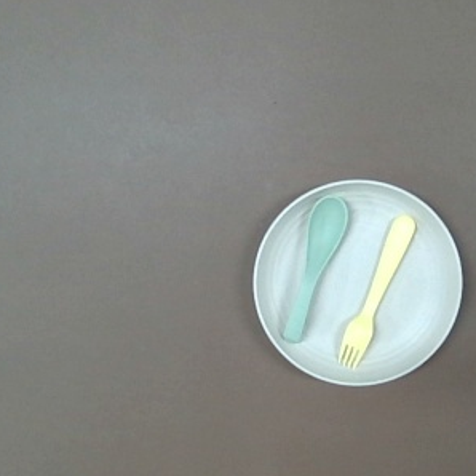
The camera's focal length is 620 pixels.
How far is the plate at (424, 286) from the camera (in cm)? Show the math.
True size ≈ 20.2 cm
Edges: (253, 282), (462, 282)
Apparent size = 462 − 253 = 209 px
Distance = focal length × true size / apparent size = 620 × 20.2 / 209 = 59.9 cm
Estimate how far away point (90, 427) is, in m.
0.648
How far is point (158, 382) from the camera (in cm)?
63.9
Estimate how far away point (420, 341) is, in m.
0.611
